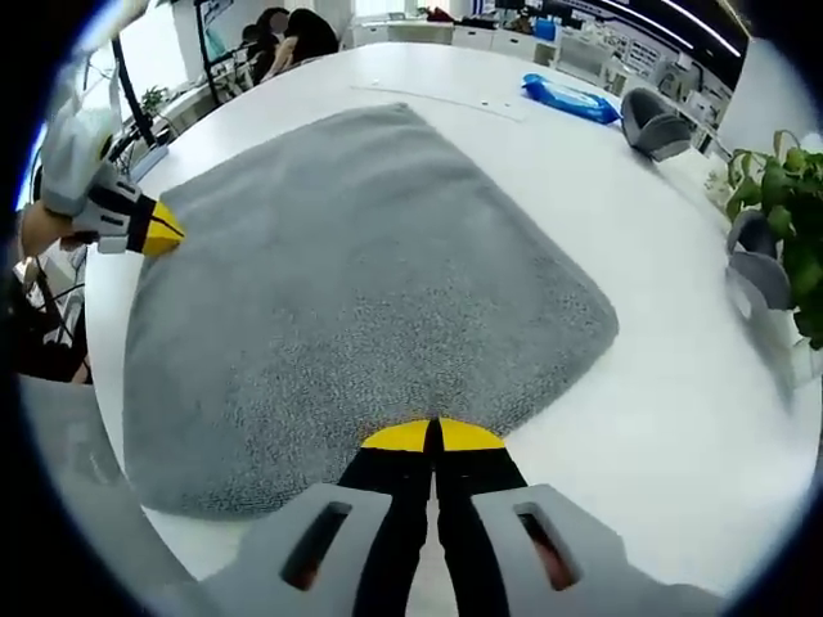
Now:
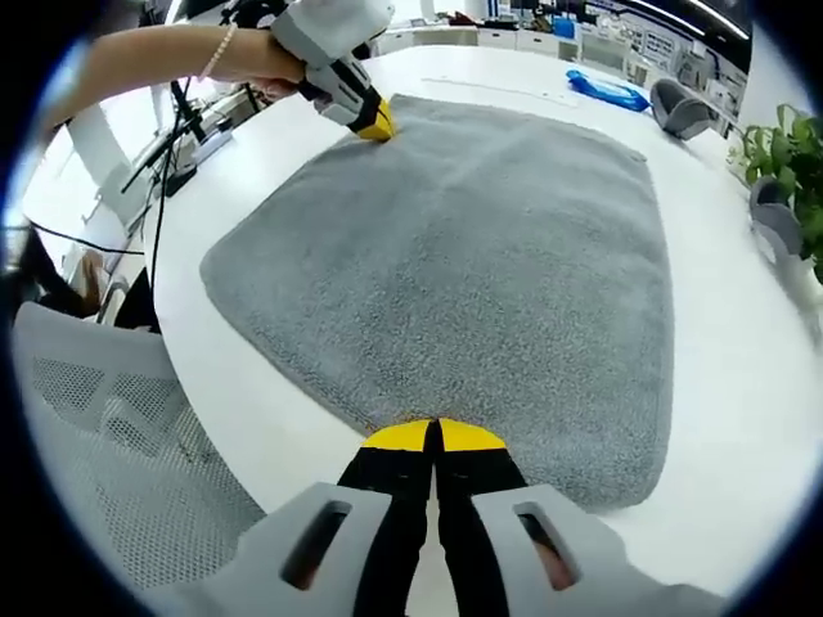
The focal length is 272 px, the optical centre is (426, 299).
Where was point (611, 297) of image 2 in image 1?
hidden
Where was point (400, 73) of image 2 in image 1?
[335, 79]
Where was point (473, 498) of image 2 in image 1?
on the gripper
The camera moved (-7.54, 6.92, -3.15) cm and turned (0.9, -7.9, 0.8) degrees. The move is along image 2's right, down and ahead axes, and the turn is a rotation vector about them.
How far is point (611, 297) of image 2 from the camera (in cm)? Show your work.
Match in image 1: hidden, so can't triangulate
Estimated depth ≈ 14.2 cm
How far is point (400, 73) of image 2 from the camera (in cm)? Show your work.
Match in image 1: (335, 79)
Lens distortion: too large to triangulate
Estimated depth ≈ 45.4 cm
